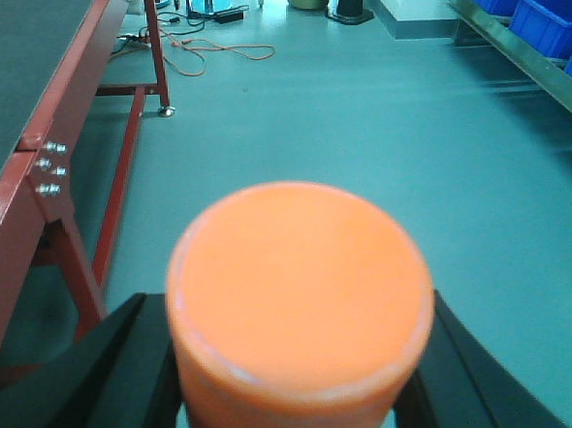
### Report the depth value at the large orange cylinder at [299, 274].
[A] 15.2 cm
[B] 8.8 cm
B

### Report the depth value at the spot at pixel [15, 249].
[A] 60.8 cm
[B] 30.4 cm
A

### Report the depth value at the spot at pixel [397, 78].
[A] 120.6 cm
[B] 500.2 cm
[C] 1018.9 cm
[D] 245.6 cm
D

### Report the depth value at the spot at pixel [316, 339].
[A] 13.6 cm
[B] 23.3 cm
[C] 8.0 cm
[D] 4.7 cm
C

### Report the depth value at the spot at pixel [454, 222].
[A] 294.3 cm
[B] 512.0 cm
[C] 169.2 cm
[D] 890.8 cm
C

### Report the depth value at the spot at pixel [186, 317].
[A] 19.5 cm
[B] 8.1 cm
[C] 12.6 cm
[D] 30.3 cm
B

